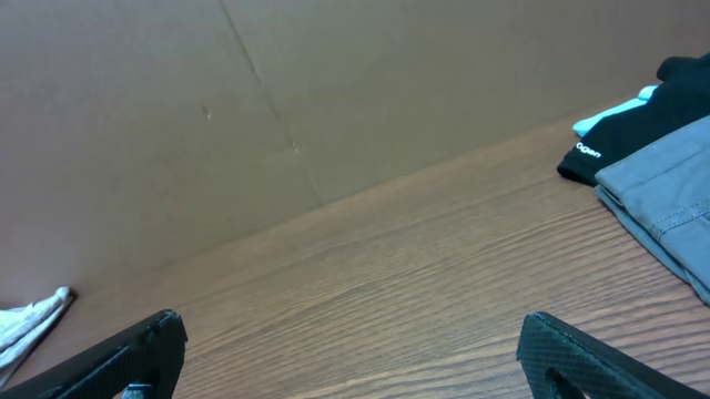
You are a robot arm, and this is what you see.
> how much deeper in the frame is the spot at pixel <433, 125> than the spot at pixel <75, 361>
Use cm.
Approx. 52.3 centimetres
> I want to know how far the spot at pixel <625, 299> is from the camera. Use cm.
Approx. 27.2 centimetres
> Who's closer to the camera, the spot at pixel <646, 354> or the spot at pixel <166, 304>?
The spot at pixel <646, 354>
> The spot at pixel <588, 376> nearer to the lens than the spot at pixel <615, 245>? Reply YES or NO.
YES
